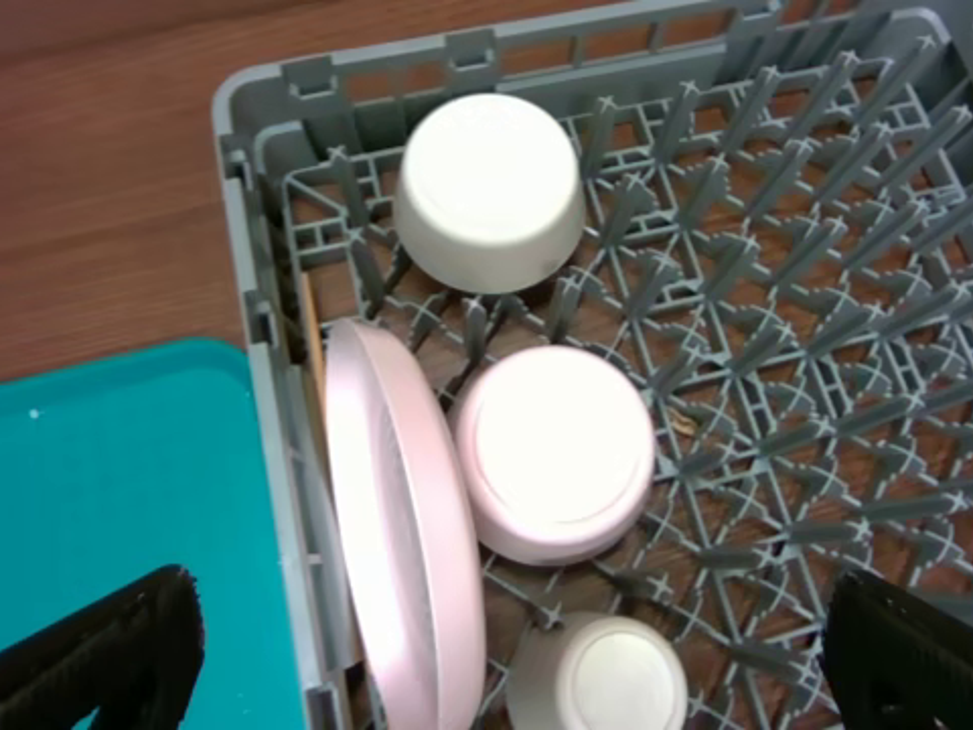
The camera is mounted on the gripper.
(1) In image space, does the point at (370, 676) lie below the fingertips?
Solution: Yes.
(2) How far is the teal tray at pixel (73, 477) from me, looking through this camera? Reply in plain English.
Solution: The depth is 0.395 meters.
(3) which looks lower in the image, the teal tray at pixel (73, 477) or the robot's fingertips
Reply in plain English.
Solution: The robot's fingertips are lower in the image.
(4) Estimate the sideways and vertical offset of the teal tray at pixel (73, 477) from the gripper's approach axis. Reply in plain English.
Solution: It's 0.267 meters to the left and 0.156 meters down in the gripper's frame.
